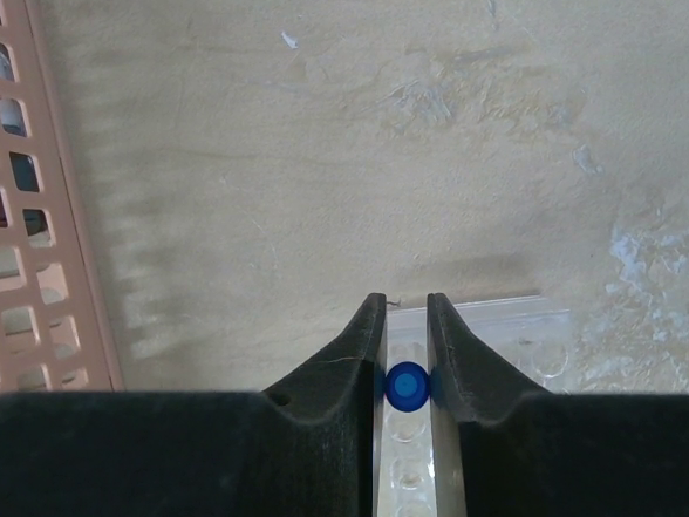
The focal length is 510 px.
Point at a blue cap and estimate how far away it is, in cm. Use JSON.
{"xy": [408, 386], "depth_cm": 11.8}
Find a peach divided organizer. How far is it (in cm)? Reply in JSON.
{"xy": [4, 306], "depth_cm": 15.8}
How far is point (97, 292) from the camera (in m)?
0.208
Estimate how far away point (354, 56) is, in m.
0.214
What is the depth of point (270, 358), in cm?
21.7
